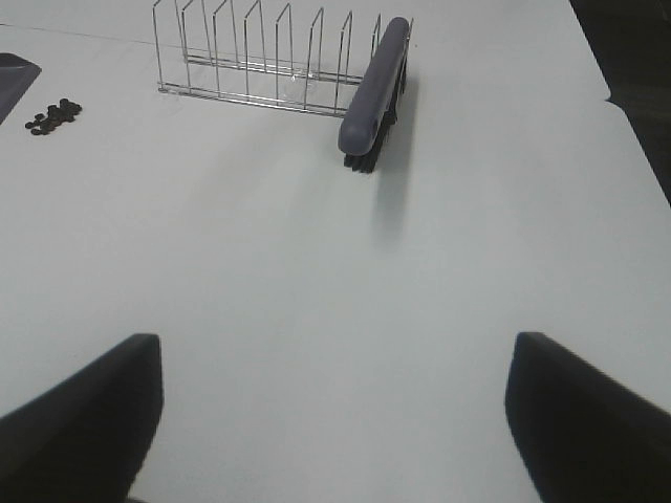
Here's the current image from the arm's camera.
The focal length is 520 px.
Along the gripper's pointing direction, the brush @ (374,89) lies ahead of the fingertips by 37.0 centimetres.
To line up with the brush @ (374,89), the gripper must shift right.
Relative to where the jaws point in the wrist view, the brush @ (374,89) is 2.6 centimetres up.
